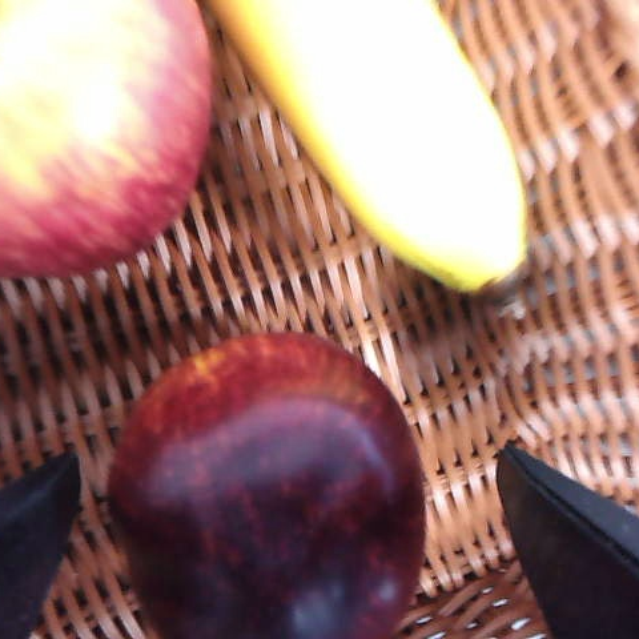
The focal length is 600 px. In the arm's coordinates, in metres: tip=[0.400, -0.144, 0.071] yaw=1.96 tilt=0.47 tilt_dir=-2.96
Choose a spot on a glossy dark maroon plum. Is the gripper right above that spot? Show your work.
Glossy dark maroon plum: pixel (269, 486)
Going straight down, the gripper lands at: (295, 465)
Gap right in the image ≈ -0.007 m
Gap up in the image ≈ 0.001 m
Image right, in the arm's axes = (cos(yaw), sin(yaw)) = (cos(1.96), sin(1.96)) = (-0.379, 0.925)
Image up, in the arm's axes = (-sin(yaw), cos(yaw)) = (-0.925, -0.379)
Move = gap right × image right + gap up × image up = -0.007 × (-0.379, 0.925) + 0.001 × (-0.925, -0.379) = (0.002, -0.007) m
Target = tip + move = (0.400, -0.144) + (0.002, -0.007) = (0.402, -0.151) m
Length of the move = √(0.002² + (-0.007)²) = 0.007 m
Lined up (within 0.02 m)? 0.007 < 0.02, so yes
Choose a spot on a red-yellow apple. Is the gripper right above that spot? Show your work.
Red-yellow apple: pixel (21, 127)
Going straight down, the gripper lands at: (295, 465)
Gap right in the image ≈ -0.042 m
Gap up in the image ≈ 0.052 m
Image right, in the arm's axes = (cos(yaw), sin(yaw)) = (cos(1.96), sin(1.96)) = (-0.379, 0.925)
Image up, in the arm's axes = (-sin(yaw), cos(yaw)) = (-0.925, -0.379)
Move = gap right × image right + gap up × image up = -0.042 × (-0.379, 0.925) + 0.052 × (-0.925, -0.379) = (-0.032, -0.059) m
Target = tip + move = (0.400, -0.144) + (-0.032, -0.059) = (0.368, -0.203) m
Length of the move = √((-0.032)² + (-0.059)²) = 0.067 m
Lined up (within 0.02 m)? 0.067 ≥ 0.02, so no
